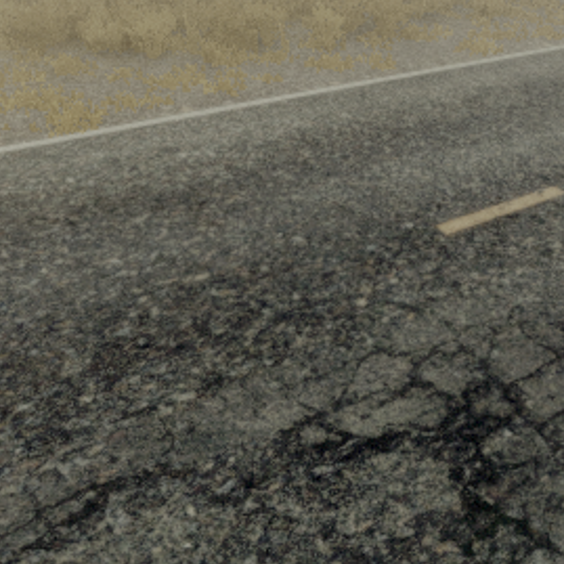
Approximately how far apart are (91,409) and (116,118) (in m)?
5.07

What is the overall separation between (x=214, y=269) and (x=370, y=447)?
222cm

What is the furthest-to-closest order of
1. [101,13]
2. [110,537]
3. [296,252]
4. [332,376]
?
1. [101,13]
2. [296,252]
3. [332,376]
4. [110,537]

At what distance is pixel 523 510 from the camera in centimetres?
402

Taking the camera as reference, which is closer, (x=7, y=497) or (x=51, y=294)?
(x=7, y=497)

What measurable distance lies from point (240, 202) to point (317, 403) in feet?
8.99

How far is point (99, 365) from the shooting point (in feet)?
16.0

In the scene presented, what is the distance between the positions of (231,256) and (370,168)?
7.41ft

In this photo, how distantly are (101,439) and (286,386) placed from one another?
4.16 ft

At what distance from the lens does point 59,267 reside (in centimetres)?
581

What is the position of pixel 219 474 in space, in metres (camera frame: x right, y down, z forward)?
(-0.37, 1.21, 4.17)

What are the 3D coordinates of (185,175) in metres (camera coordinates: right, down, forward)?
(-0.96, -1.09, 7.21)

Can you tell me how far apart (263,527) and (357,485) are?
25.7 inches

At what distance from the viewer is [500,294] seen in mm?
5688

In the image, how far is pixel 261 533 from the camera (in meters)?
3.87

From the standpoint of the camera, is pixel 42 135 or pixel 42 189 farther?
pixel 42 135

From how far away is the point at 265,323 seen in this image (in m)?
5.29

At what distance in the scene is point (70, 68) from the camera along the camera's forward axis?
32.0ft

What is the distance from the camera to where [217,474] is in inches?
164

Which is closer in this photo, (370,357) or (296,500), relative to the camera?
(296,500)

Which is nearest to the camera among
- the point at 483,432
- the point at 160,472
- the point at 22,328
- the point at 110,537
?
the point at 110,537

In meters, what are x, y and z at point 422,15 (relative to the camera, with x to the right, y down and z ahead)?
(2.76, -5.09, 13.03)

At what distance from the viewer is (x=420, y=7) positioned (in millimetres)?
12708
